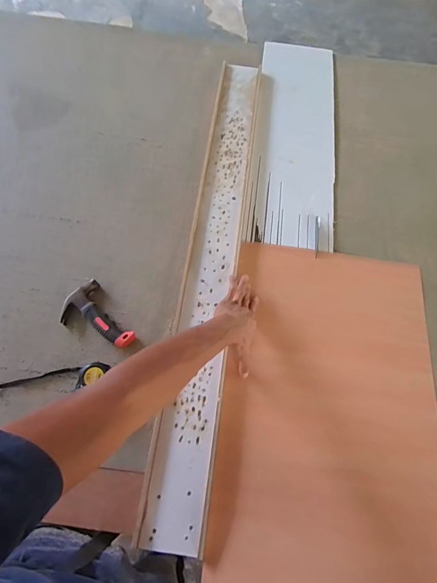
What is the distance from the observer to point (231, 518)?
0.553m

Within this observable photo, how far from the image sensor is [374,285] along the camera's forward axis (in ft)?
2.216

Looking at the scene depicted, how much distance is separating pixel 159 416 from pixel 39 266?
0.400m

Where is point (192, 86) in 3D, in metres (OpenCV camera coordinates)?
(-0.072, -0.557, 0.941)

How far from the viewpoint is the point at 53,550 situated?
0.490 metres

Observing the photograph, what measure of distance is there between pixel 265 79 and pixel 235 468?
3.191ft

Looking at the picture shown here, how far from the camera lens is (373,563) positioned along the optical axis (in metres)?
0.553

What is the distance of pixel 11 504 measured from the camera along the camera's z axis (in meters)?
0.220

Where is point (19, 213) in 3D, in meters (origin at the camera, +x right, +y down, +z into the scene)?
(-0.449, -0.176, 0.780)

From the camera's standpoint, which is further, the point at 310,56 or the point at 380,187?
the point at 310,56

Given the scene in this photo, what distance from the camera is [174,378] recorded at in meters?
0.416

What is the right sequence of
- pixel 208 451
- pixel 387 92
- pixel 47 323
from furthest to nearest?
pixel 387 92, pixel 47 323, pixel 208 451

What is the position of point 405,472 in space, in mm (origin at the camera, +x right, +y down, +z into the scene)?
(317, 307, 587)

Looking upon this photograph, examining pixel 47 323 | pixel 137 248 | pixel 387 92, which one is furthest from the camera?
pixel 387 92

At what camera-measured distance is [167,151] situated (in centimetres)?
86.9

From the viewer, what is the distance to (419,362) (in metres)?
0.654

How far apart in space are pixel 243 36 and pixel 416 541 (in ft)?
8.509

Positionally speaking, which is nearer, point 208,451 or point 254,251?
point 208,451

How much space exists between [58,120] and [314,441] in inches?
38.03

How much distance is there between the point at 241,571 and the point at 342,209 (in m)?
0.753

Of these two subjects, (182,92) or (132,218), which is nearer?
(132,218)

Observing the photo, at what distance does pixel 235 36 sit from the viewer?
7.136 feet

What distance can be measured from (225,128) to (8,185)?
54.0 cm
